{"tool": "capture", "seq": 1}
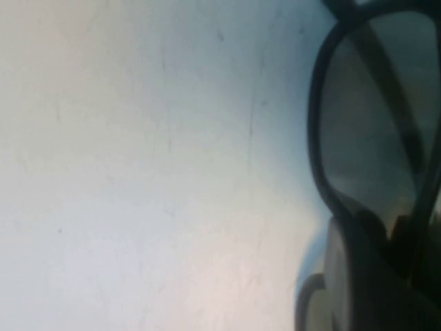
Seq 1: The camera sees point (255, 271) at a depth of fifteen centimetres.
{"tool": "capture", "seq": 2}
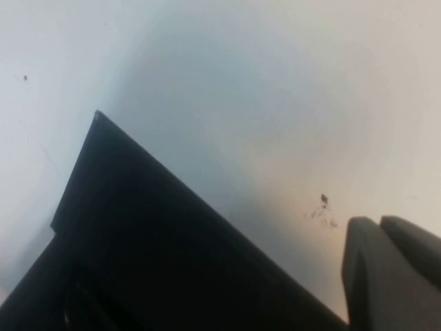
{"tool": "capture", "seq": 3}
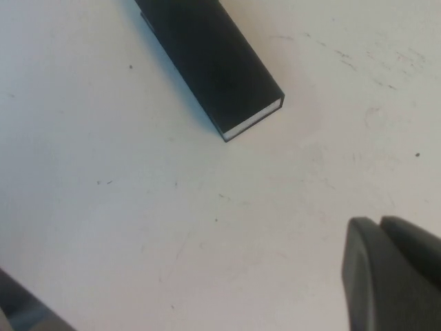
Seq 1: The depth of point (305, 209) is fifteen centimetres.
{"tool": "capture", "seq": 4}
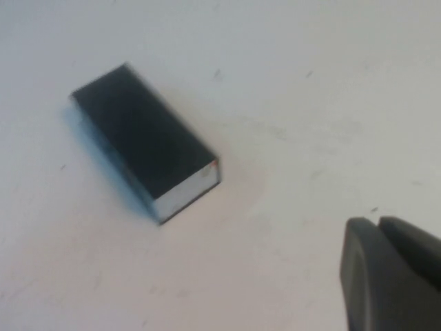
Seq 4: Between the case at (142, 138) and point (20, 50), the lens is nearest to the case at (142, 138).
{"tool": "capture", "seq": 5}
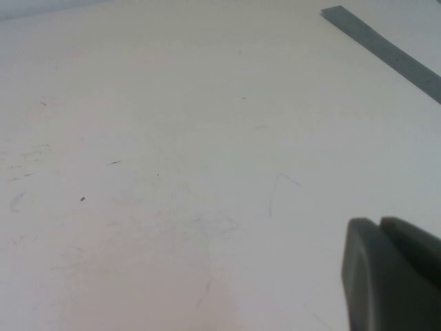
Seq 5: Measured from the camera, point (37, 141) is forty-two centimetres away.
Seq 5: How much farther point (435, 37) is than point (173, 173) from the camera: eleven centimetres.
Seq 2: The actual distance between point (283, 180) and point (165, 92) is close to eight centimetres.
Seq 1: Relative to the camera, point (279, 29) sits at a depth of thirteen centimetres.
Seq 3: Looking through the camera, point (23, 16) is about forty-eight centimetres away.
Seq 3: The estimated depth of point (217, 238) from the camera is forty-two centimetres.
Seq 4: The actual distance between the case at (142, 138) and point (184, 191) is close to seven centimetres.
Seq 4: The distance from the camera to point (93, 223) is thirty-nine centimetres.
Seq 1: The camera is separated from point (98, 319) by sixteen centimetres.
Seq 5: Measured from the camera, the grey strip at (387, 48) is forty-seven centimetres away.
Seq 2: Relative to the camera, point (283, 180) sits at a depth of twenty-two centimetres.
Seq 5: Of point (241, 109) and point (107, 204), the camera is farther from point (241, 109).
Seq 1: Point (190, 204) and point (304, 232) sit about four centimetres from each other.
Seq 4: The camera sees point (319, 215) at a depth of thirty-six centimetres.
